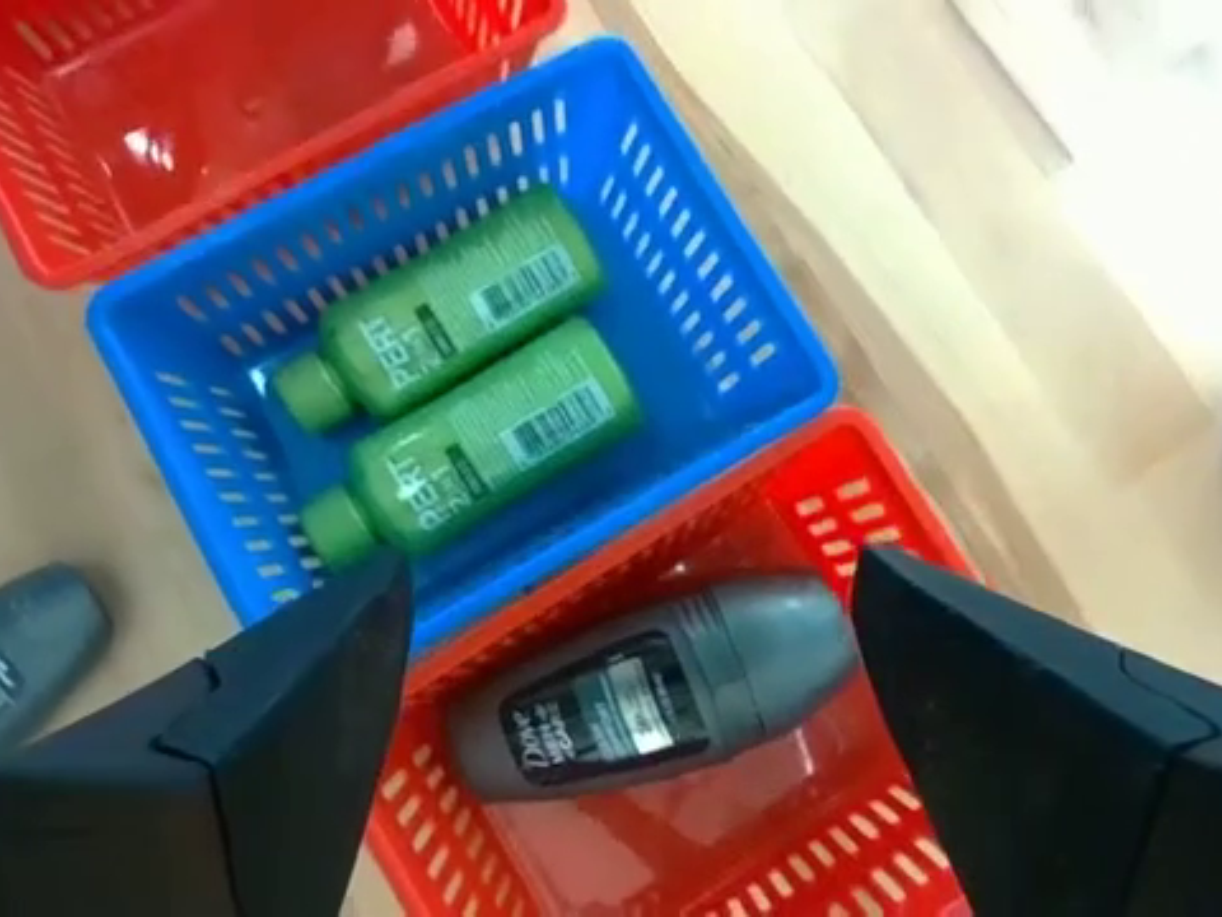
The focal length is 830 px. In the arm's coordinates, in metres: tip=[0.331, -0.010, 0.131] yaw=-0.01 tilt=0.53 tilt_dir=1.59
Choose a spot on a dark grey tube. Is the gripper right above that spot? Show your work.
Dark grey tube: pixel (653, 689)
Spot straight below the gripper: (622, 598)
Offset right in the image ~ 0.007 m
Offset up in the image ~ -0.023 m
Image right, in the arm's axes = (cos(yaw), sin(yaw)) = (cos(-0.01), sin(-0.01)) = (1.000, -0.010)
Image up, in the arm's axes = (-sin(yaw), cos(yaw)) = (0.010, 1.000)
Move = offset right * image right + offset up * image up = 0.007 * (1.000, -0.010) + (-0.023) * (0.010, 1.000) = (0.007, -0.023) m
Goal = tip + move = (0.331, -0.010) + (0.007, -0.023) = (0.338, -0.033) m
Length of the move = sqrt(0.007**2 + (-0.023)**2) = 0.024 m
Lined up (within 0.02 m)? 0.024 >= 0.02, so no
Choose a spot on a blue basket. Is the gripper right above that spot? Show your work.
Blue basket: pixel (754, 332)
Spot straight below the gripper: (622, 598)
Offset right in the image ~ 0.035 m
Offset up in the image ~ 0.069 m
Image right, in the arm's axes = (cos(yaw), sin(yaw)) = (cos(-0.01), sin(-0.01)) = (1.000, -0.010)
Image up, in the arm's axes = (-sin(yaw), cos(yaw)) = (0.010, 1.000)
Move = offset right * image right + offset up * image up = 0.035 * (1.000, -0.010) + 0.069 * (0.010, 1.000) = (0.036, 0.069) m
Goal = tip + move = (0.331, -0.010) + (0.036, 0.069) = (0.367, 0.059) m
Length of the move = sqrt(0.036**2 + 0.069**2) = 0.078 m
Lined up (within 0.02 m)? 0.078 >= 0.02, so no
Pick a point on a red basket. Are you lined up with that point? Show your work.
Red basket: pixel (882, 790)
Spot straight below the gripper: (622, 598)
Offset right in the image ~ 0.077 m
Offset up in the image ~ -0.055 m
Image right, in the arm's axes = (cos(yaw), sin(yaw)) = (cos(-0.01), sin(-0.01)) = (1.000, -0.010)
Image up, in the arm's axes = (-sin(yaw), cos(yaw)) = (0.010, 1.000)
Move = offset right * image right + offset up * image up = 0.077 * (1.000, -0.010) + (-0.055) * (0.010, 1.000) = (0.076, -0.056) m
Goal = tip + move = (0.331, -0.010) + (0.076, -0.056) = (0.407, -0.066) m
Length of the move = sqrt(0.076**2 + (-0.056)**2) = 0.094 m
Lined up (within 0.02 m)? 0.094 >= 0.02, so no
